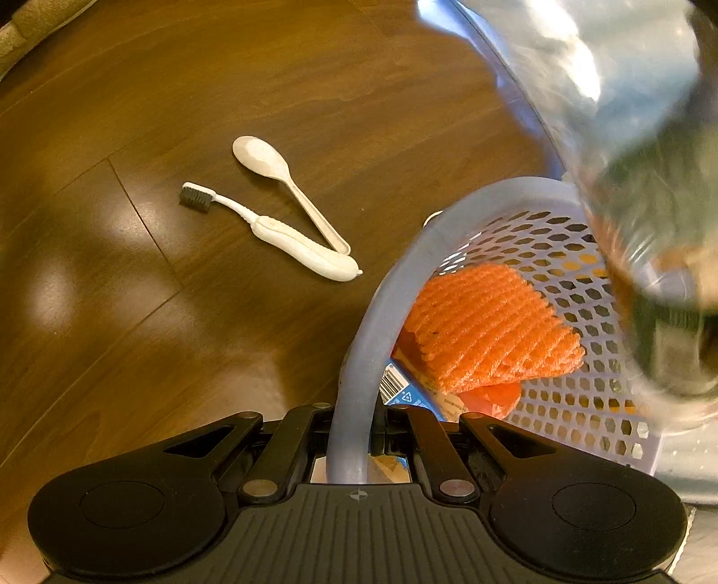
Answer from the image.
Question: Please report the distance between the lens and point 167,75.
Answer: 9 in

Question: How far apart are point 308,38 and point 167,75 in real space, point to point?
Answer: 7 in

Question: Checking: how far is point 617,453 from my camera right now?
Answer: 6 in

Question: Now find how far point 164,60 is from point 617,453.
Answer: 20 in

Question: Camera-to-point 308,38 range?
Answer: 12 in

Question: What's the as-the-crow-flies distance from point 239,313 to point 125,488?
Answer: 9 in

